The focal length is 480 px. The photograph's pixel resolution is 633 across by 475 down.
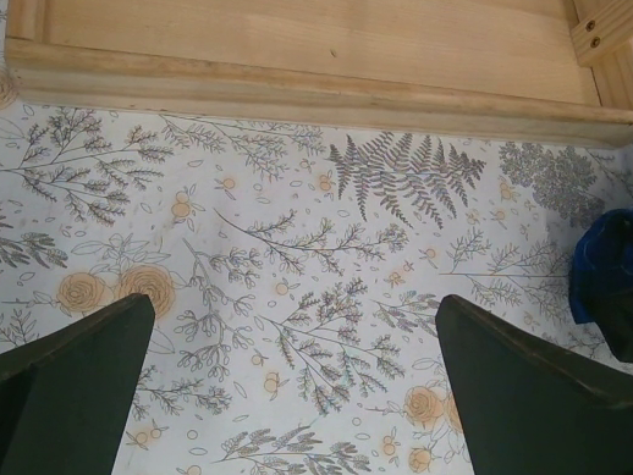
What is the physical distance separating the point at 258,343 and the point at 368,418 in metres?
0.098

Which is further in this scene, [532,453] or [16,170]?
[16,170]

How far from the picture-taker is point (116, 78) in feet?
1.026

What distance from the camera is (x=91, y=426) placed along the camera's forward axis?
0.104 meters

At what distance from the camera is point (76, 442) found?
98 millimetres

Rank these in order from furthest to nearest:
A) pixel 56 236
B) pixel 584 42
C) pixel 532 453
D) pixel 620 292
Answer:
1. pixel 584 42
2. pixel 620 292
3. pixel 56 236
4. pixel 532 453

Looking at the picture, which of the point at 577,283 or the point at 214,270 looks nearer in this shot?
the point at 214,270

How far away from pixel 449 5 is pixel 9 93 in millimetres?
409

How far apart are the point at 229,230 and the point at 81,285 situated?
10.7cm

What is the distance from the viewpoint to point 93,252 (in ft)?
1.034

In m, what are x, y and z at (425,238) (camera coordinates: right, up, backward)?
(0.093, -0.001, -0.406)

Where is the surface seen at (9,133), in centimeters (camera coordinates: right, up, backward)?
(-21.1, 7.1, -31.8)

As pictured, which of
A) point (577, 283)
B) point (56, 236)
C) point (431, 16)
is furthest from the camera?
point (431, 16)

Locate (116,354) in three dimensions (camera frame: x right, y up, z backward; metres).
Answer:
(-0.051, -0.030, -0.119)

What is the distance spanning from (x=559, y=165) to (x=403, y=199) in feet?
0.624

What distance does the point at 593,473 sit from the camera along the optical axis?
7.2 cm

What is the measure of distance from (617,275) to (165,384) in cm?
37.3

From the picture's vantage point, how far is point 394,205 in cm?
40.5

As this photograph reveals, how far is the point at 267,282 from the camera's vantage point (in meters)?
0.349

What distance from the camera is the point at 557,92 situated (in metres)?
0.505

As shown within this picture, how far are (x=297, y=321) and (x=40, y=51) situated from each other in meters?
0.244

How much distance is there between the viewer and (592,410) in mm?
72

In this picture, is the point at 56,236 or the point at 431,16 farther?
the point at 431,16
